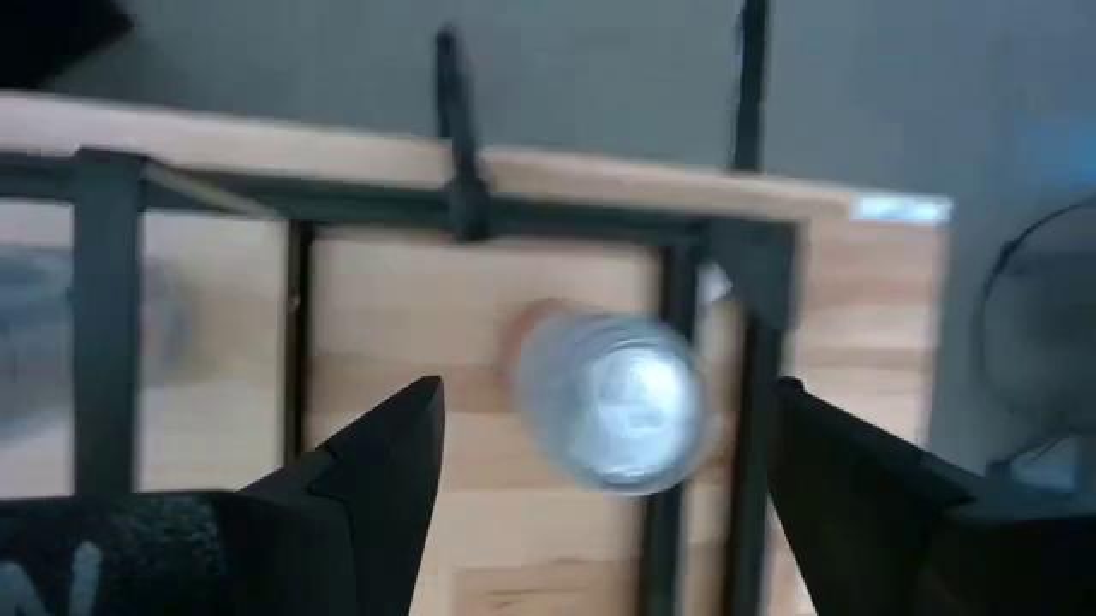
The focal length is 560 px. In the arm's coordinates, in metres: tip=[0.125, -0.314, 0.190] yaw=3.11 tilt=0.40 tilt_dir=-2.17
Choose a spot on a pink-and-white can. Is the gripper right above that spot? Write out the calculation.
Pink-and-white can: at (610, 394)
Going straight down, the gripper lands at: (501, 340)
Error right in the picture ≈ 0.023 m
Error up in the picture ≈ -0.010 m
Picture right, in the arm's axes = (cos(yaw), sin(yaw)) = (cos(3.11), sin(3.11)) = (-1.000, 0.032)
Picture up, in the arm's axes = (-sin(yaw), cos(yaw)) = (-0.032, -1.000)
Move = error right × picture right + error up × picture up = 0.023 × (-1.000, 0.032) + (-0.010) × (-0.032, -1.000) = (-0.023, 0.011) m
Target = tip + move = (0.125, -0.314) + (-0.023, 0.011) = (0.102, -0.303) m
Length of the move = √((-0.023)² + 0.011²) = 0.025 m
Lined up (within 0.02 m)? 0.025 ≥ 0.02, so no
